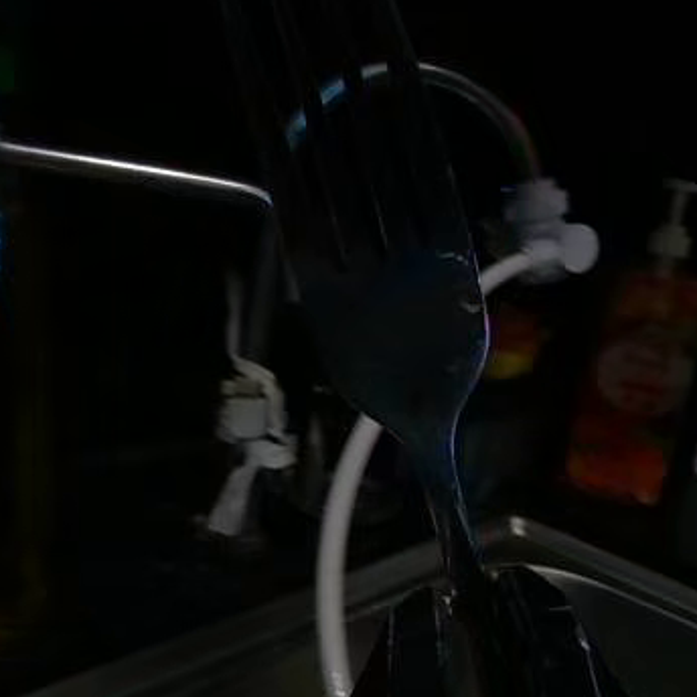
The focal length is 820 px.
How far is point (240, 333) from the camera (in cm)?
49.3
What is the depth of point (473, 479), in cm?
67.4
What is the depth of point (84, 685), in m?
0.406
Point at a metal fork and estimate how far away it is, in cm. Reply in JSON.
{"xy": [369, 209], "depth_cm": 11.2}
